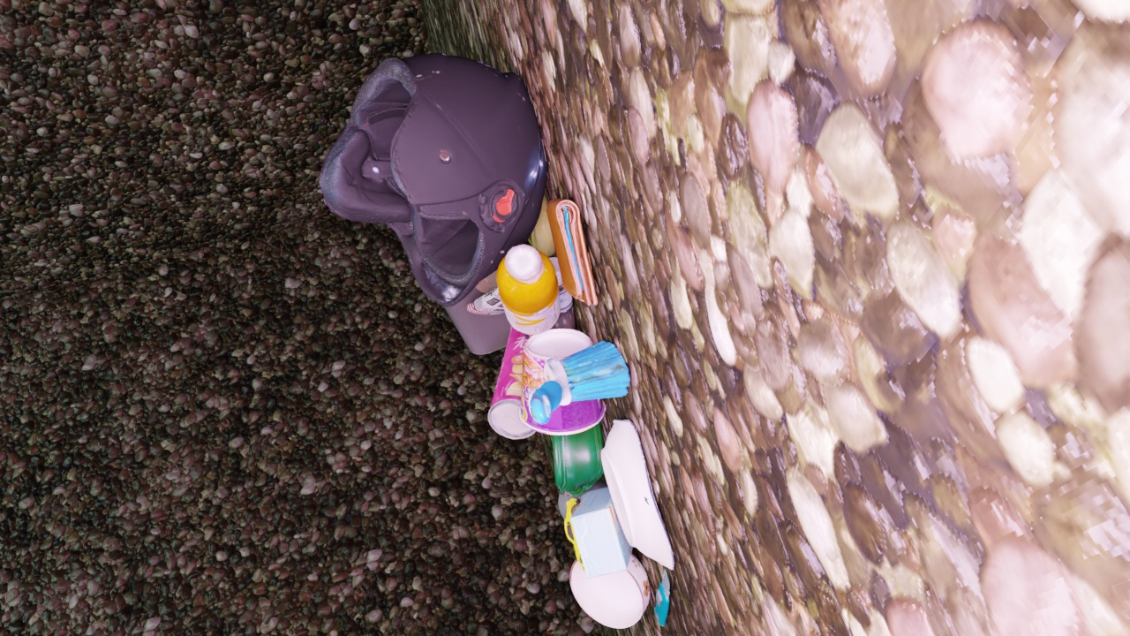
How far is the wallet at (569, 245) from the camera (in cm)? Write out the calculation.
Edges: (563, 199), (586, 304)
Real size ≈ 11.1 cm
Size in pixels = √((586 − 563)² + (304 − 199)²) = 107 px
Focal length ≈ 810 px
Depth = focal length × real size / size in pixels = 810 × 11.1 / 107 = 84.0 cm
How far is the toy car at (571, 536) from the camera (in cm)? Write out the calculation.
Edges: (576, 497), (580, 565)
Real size ≈ 8.9 cm
Size in pixels = √((580 − 576)² + (565 − 497)²) = 68 px
Depth = focal length × real size / size in pixels = 810 × 8.9 / 68 = 106.0 cm
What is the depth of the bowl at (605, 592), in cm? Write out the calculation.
Edges: (571, 590), (650, 590)
Real size ≈ 10.8 cm
Size in pixels = 650 − 571 = 79 px
Depth = focal length × real size / size in pixels = 810 × 10.8 / 79 = 110.7 cm
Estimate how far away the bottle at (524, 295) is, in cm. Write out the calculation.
Edges: (528, 244), (528, 335)
Real size ≈ 10.2 cm
Size in pixels = 335 − 244 = 91 px
Depth = focal length × real size / size in pixels = 810 × 10.2 / 91 = 90.8 cm
